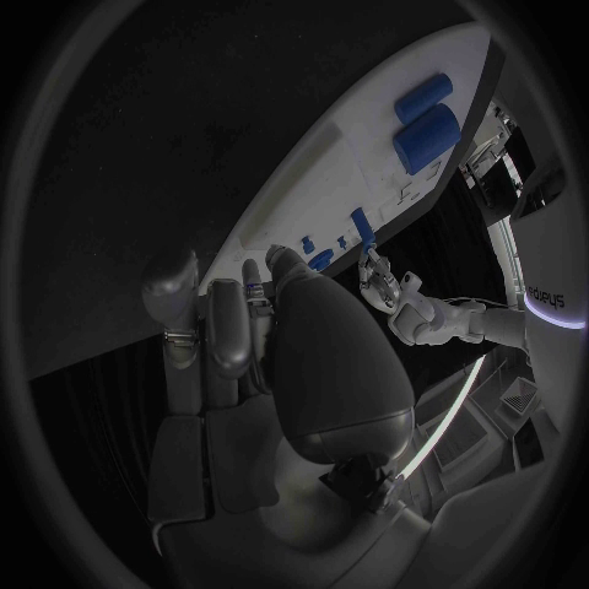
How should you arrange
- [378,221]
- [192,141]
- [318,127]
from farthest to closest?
1. [378,221]
2. [318,127]
3. [192,141]

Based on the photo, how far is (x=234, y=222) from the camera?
0.14 metres

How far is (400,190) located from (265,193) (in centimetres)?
18.1

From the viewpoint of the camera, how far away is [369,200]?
0.585ft

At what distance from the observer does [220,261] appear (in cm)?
16.8

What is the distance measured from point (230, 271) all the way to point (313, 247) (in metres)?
0.11

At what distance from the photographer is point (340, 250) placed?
1.314 ft

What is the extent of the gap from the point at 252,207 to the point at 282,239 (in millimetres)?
47

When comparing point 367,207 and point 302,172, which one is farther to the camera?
point 367,207

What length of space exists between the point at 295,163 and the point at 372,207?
0.20 meters

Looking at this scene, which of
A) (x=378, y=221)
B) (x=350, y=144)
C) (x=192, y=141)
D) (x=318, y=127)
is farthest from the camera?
(x=378, y=221)

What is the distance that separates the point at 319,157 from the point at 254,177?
0.05 metres

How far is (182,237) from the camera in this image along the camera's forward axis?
11.7cm

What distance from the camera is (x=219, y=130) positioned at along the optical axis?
68 millimetres

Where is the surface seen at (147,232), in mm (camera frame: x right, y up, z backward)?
(-104, 36, -91)

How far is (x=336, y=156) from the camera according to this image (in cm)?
9.3

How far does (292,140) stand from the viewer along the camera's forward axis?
0.09 metres

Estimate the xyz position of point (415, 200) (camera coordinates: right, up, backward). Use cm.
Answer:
(28.4, 16.9, -28.5)

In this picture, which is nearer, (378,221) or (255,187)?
(255,187)

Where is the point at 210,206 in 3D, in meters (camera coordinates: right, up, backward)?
(-0.060, 0.053, -0.109)

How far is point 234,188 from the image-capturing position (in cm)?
10.7

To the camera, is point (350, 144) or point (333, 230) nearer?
point (350, 144)

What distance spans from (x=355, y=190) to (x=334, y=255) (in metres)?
0.28
